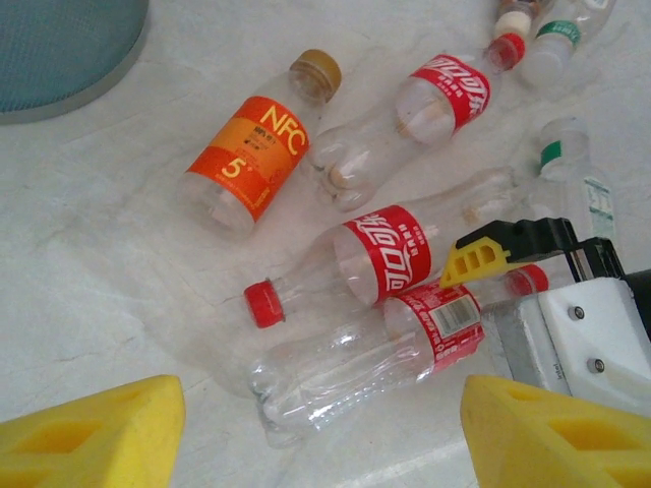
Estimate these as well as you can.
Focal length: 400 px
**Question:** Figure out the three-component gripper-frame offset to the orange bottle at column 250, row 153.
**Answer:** 4.5 cm to the left, then 1.3 cm up, then 19.0 cm forward.

